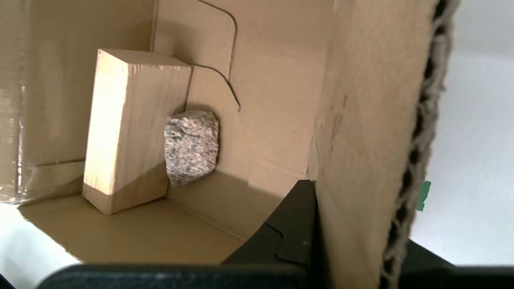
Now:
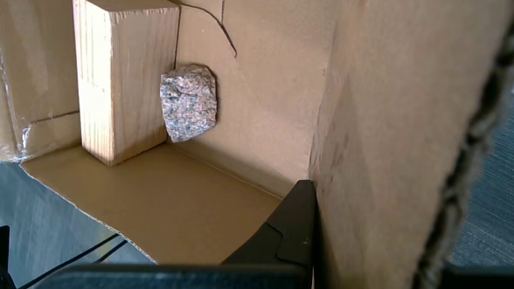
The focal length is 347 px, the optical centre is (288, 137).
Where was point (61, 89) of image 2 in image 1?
[72, 134]
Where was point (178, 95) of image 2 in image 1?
[182, 135]
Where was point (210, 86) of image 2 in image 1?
[213, 129]
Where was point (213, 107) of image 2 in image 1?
[214, 150]
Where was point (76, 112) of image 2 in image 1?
[82, 160]
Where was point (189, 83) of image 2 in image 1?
[193, 124]
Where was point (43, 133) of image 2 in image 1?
[46, 177]
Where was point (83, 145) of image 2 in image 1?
[83, 192]
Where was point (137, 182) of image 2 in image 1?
[131, 227]
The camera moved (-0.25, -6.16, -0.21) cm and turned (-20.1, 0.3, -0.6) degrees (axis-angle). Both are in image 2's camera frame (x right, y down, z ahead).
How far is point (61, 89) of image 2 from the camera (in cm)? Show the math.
Match in image 1: (72, 134)
Lens distortion: small
Without the rotation = (72, 134) rotated by (20.1, -0.3, 0.6) degrees = (55, 4)
Parallax in y = 4 − 89 = -85 px
Pixels from centre = 4 − 137 = -133 px
Depth = (focal length × move down − pixels from centre × move ahead) / parallax = (347 × (-6.16) − (-133) × (-0.21)) / (-85) = (-2137.52 − 27.93) / (-85) = -2165.45 / (-85) = 25.5 cm
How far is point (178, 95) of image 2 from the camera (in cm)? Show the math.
Match in image 1: (182, 135)
Lens distortion: small
Without the rotation = (182, 135) rotated by (20.1, -0.3, 0.6) degrees = (173, 6)
Parallax in y = 6 − 95 = -89 px
Pixels from centre = 6 − 137 = -131 px
Depth = (focal length × move down − pixels from centre × move ahead) / parallax = (347 × (-6.16) − (-131) × (-0.21)) / (-89) = (-2137.52 − 27.51) / (-89) = -2165.03 / (-89) = 24.3 cm
